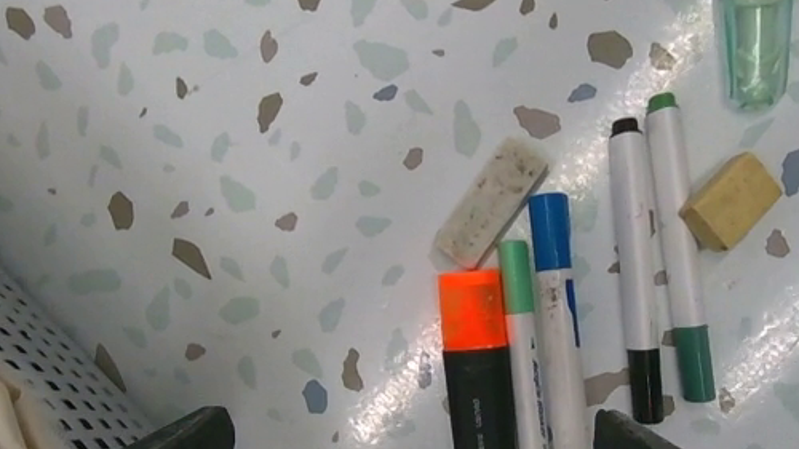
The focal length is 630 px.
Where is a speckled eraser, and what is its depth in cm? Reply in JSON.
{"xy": [492, 200], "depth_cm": 25.6}
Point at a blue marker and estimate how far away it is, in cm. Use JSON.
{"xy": [550, 208], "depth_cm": 24.9}
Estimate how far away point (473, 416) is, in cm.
25.8
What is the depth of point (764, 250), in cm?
24.6
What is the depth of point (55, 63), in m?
0.310
